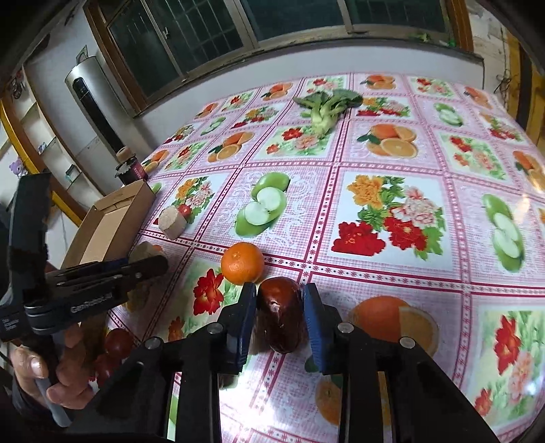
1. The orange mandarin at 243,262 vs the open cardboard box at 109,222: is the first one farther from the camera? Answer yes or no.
no
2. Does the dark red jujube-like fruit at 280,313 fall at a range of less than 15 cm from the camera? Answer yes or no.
yes
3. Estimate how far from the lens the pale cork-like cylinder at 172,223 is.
I'd say 21.1 cm.
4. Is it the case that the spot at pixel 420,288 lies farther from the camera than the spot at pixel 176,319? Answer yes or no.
no
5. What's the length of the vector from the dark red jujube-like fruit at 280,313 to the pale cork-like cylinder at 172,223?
~16.7 cm
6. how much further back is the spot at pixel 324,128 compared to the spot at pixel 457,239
12.5 cm behind.
